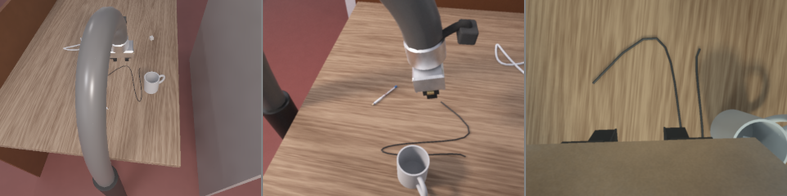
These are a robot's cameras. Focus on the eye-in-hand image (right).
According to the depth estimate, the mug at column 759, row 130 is 27.7 cm from the camera.
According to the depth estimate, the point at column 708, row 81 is 29.3 cm from the camera.
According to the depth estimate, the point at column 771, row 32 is 28.9 cm from the camera.
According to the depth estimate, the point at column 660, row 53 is 28.8 cm from the camera.
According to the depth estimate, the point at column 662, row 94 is 29.3 cm from the camera.
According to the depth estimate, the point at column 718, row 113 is 29.7 cm from the camera.
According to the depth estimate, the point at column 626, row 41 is 28.6 cm from the camera.
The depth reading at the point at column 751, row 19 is 28.6 cm.
